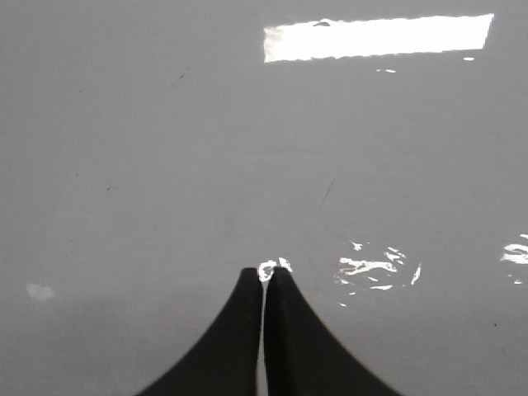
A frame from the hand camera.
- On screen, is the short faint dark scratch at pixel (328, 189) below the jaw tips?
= No
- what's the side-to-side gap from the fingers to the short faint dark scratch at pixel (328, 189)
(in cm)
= 3.7 right
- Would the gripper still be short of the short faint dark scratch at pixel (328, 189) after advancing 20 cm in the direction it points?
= No
